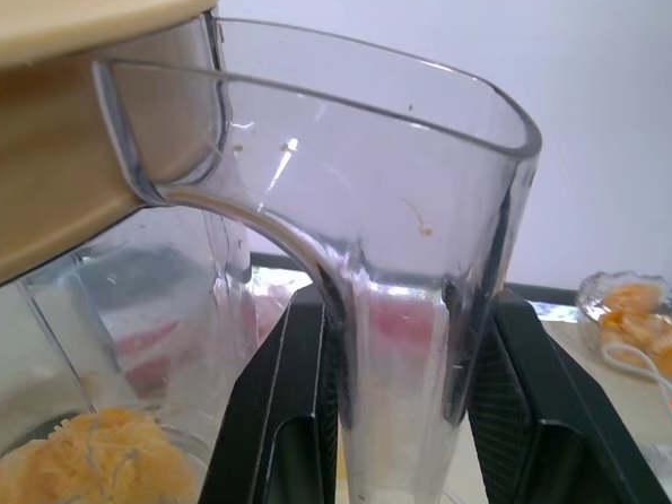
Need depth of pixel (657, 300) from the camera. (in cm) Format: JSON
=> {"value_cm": 50.5}
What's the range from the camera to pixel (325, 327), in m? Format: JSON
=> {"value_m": 0.072}
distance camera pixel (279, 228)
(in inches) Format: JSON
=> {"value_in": 3.0}
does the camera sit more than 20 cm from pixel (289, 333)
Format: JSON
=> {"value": false}
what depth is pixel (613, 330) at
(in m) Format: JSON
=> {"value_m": 0.499}
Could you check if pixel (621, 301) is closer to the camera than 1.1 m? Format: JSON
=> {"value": true}
